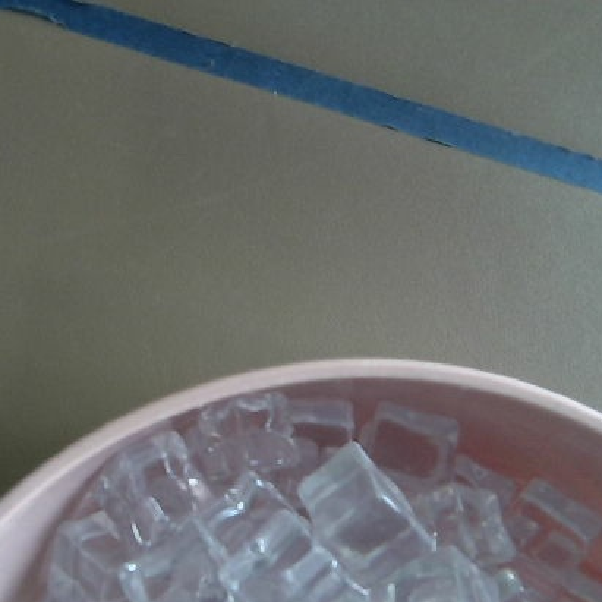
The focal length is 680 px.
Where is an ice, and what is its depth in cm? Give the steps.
Location: (361, 513)
Edges: (320, 467), (401, 564)
Size in pixels = √((401 − 320)² + (564 − 467)²) = 126 px
True size ≈ 2.9 cm
Distance = focal length × true size ÷ size in pixels = 680 × 2.9 ÷ 126 = 15.7 cm
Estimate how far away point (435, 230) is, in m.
0.221
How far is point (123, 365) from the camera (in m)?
0.224
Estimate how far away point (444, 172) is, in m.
0.219
